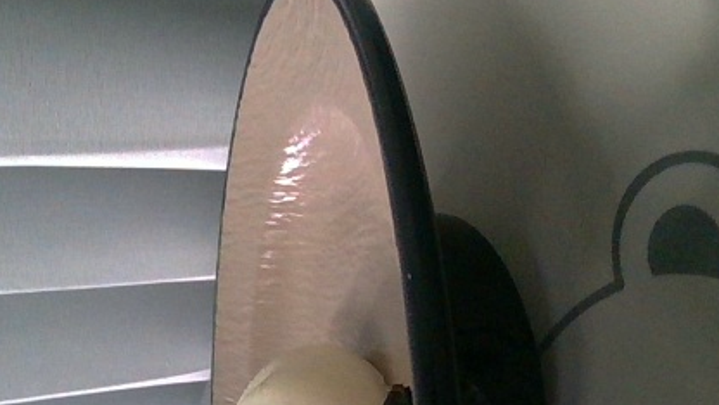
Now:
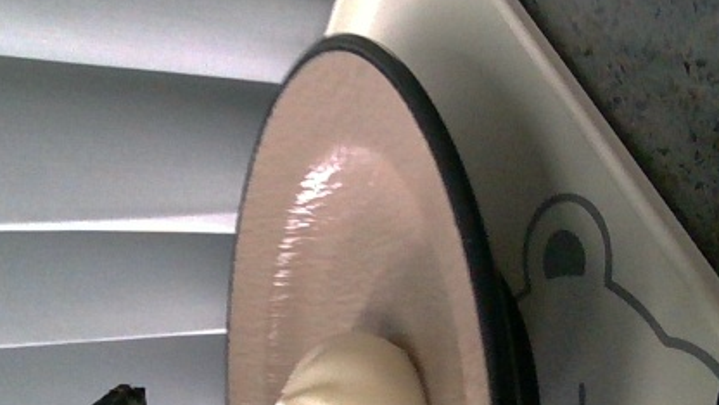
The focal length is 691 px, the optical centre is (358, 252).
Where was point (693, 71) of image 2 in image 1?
out of view
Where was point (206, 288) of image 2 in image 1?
[204, 230]
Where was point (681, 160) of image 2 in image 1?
out of view
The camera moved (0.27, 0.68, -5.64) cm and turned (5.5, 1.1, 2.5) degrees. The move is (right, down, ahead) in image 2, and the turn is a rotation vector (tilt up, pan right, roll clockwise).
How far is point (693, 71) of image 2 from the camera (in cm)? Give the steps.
Match in image 1: out of view, so can't triangulate
Depth by eye ≈ 14.0 cm
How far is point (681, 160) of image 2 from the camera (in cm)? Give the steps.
Match in image 1: out of view, so can't triangulate
Depth by eye ≈ 14.4 cm
